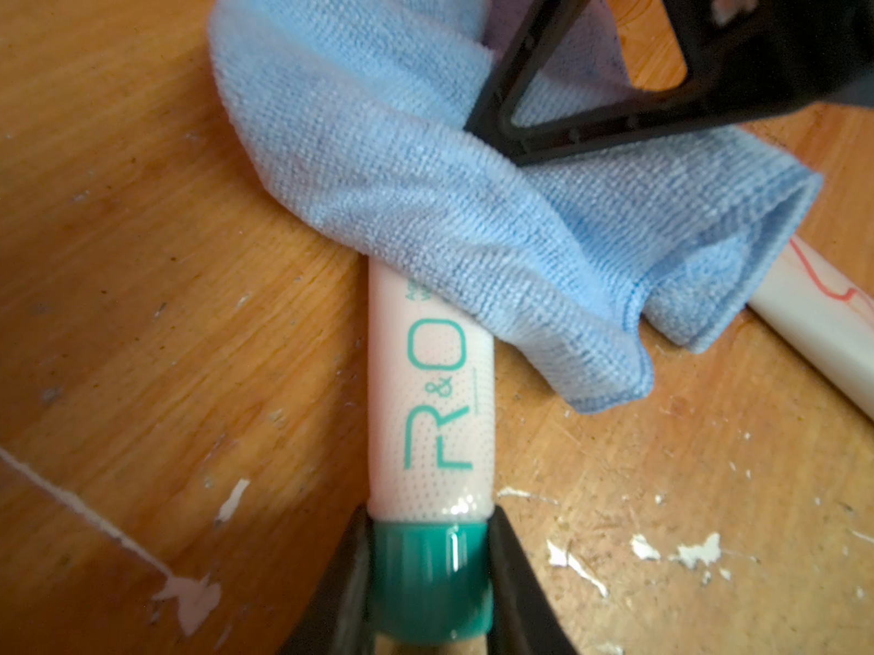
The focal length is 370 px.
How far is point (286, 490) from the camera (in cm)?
9.6
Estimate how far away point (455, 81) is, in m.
0.118
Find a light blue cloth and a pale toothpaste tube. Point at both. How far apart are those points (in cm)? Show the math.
Light blue cloth: pixel (653, 228), depth ≈ 10.9 cm
Pale toothpaste tube: pixel (431, 351), depth ≈ 9.0 cm
Gap in the image plane ≈ 7.4 cm
Depth gap = 10.9 - 9.0 = 1.9 cm
Straight-line distance = √(gap in the image plane² + depth gap²) = √(7.4² + 1.9²) = 7.6 cm
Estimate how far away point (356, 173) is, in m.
0.101
